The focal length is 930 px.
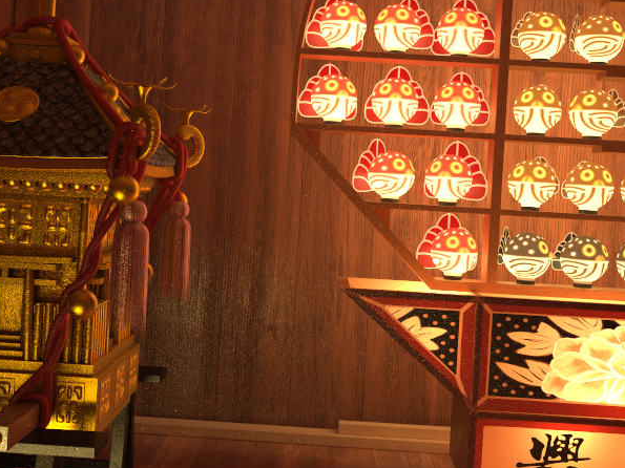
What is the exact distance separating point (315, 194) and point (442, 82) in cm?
61

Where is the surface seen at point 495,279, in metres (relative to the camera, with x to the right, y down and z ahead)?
(0.54, 0.13, 2.73)

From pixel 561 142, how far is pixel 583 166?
0.10 m

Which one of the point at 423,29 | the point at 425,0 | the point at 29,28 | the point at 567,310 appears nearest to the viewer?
the point at 29,28

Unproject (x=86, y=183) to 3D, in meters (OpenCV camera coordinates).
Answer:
(-0.40, -0.09, 1.66)

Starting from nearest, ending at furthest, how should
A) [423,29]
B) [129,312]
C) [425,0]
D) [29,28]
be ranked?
1. [129,312]
2. [29,28]
3. [423,29]
4. [425,0]

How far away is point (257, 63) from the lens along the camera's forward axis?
10.9 feet

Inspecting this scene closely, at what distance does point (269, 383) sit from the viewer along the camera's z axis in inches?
133

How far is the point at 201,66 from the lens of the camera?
3339 mm

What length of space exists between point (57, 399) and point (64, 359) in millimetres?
71

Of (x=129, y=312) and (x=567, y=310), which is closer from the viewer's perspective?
(x=129, y=312)

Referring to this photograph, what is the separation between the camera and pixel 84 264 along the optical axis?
163 centimetres

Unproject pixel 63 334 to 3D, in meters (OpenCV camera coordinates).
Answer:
(-0.44, 0.18, 1.63)

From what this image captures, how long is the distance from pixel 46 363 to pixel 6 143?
393 mm

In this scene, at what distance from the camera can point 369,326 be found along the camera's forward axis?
338 cm

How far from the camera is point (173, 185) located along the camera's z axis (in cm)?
208

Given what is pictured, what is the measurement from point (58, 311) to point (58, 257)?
0.10 m

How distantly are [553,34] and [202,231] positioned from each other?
1.42m

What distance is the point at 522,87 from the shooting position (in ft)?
10.9

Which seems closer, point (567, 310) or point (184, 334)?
point (567, 310)

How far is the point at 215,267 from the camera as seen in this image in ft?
11.1

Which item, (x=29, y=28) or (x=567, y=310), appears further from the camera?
(x=567, y=310)

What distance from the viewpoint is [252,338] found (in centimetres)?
338
